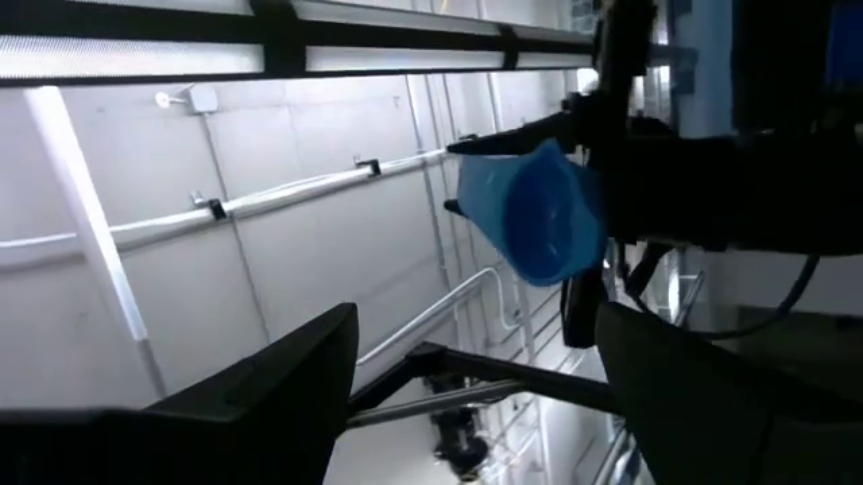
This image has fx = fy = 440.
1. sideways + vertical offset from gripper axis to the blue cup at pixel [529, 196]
1.1 in right; 0.5 in up.
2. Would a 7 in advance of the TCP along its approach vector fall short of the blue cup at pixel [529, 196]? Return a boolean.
False
